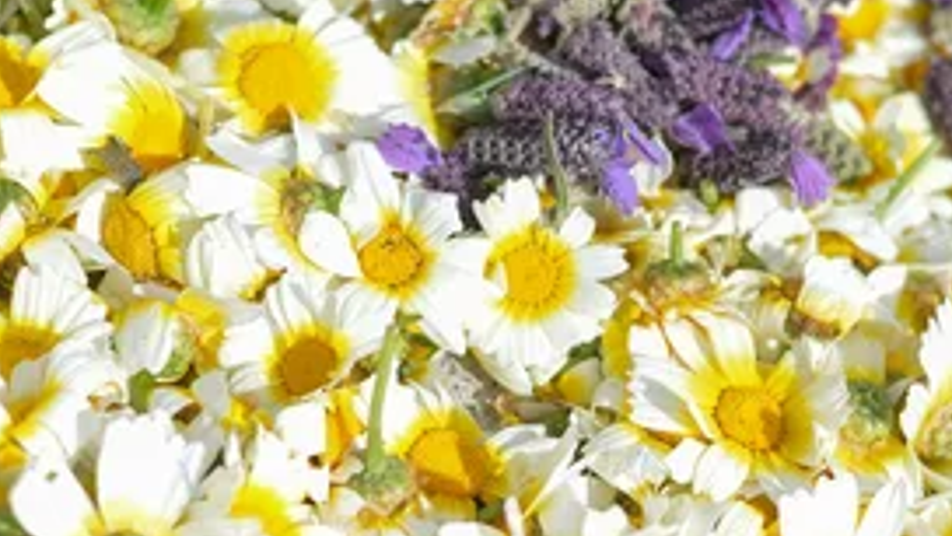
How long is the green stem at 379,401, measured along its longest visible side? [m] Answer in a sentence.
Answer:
The length of the green stem at 379,401 is about 0.026 m.
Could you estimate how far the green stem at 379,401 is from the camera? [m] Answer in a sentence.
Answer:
The camera depth at the green stem at 379,401 is 0.568 m.
